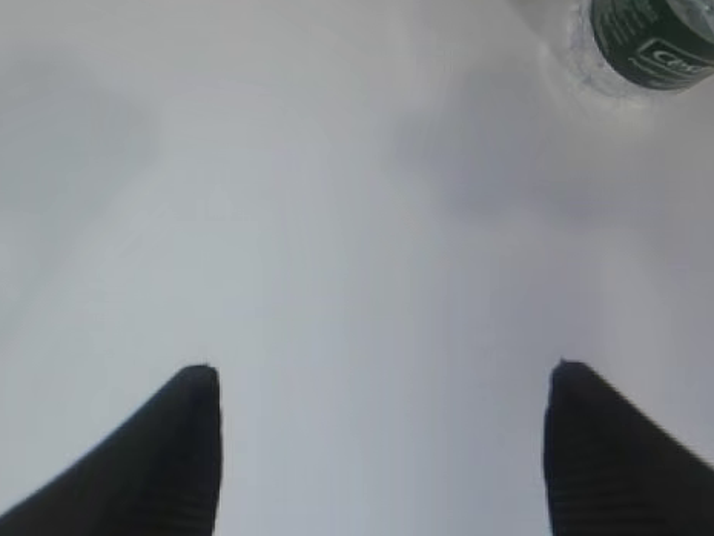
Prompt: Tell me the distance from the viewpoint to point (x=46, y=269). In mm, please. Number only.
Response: 305

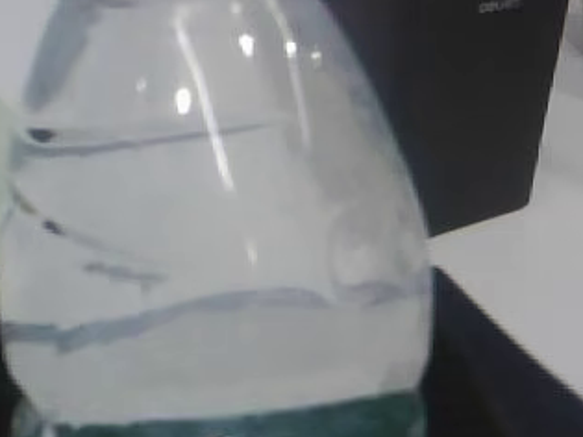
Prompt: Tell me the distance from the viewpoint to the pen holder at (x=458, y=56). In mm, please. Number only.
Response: 306

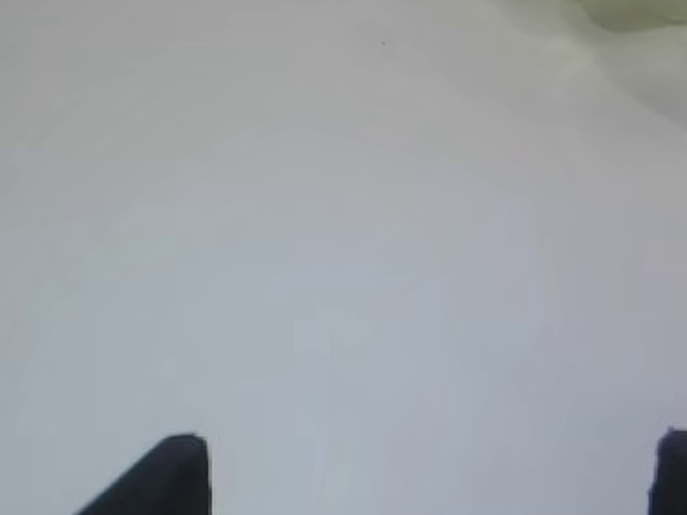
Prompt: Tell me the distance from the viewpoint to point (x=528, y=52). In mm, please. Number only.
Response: 528

